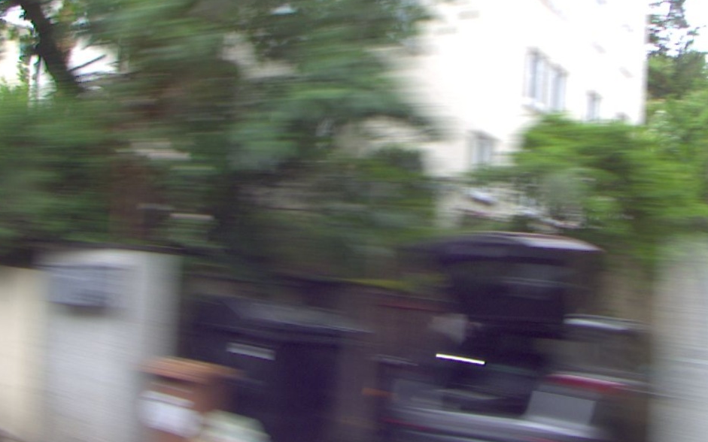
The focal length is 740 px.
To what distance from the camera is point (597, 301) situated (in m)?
13.8

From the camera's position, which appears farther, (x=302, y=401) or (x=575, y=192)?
(x=575, y=192)

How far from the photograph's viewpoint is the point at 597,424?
4963mm

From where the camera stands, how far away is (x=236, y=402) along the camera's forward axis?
19.3 ft

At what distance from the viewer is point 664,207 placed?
12.2 m

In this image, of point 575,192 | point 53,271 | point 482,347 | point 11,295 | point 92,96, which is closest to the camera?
point 53,271

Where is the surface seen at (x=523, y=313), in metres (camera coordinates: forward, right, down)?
(5.90, 1.37, 0.71)

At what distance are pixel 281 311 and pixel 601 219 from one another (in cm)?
683

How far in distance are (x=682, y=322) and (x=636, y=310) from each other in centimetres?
344

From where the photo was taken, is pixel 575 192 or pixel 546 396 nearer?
pixel 546 396

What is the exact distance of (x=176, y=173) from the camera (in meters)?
5.99

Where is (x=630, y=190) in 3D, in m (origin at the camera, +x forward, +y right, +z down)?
(12.19, 4.54, -0.47)

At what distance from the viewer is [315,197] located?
7183 mm

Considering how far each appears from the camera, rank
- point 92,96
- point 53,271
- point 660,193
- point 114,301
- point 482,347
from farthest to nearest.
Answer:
point 660,193
point 482,347
point 92,96
point 53,271
point 114,301

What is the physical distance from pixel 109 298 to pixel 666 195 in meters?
9.79

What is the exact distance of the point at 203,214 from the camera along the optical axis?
7.30 m

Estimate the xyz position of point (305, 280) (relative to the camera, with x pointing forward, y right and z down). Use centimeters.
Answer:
(769, -50, 60)

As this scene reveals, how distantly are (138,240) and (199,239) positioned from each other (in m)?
0.71

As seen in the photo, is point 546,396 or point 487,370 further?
point 487,370

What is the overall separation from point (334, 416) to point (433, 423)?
1.27 metres

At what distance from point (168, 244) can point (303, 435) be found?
6.25 ft

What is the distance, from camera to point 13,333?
622 centimetres

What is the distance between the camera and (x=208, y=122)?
6792 mm
